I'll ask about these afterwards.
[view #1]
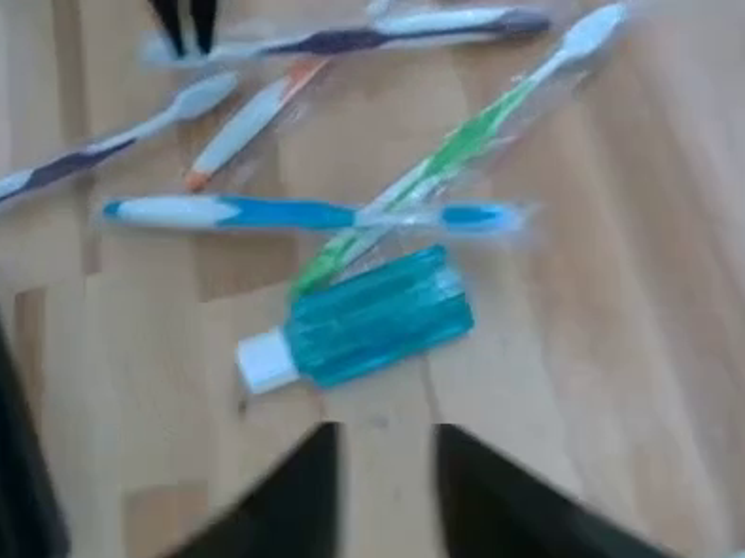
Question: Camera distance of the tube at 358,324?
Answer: 23.4 cm

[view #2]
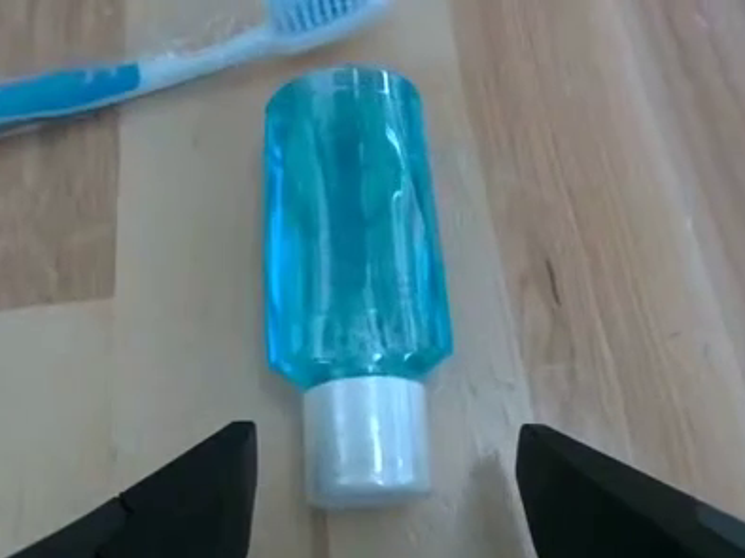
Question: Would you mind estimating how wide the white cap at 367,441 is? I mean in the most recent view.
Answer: 2.1 cm

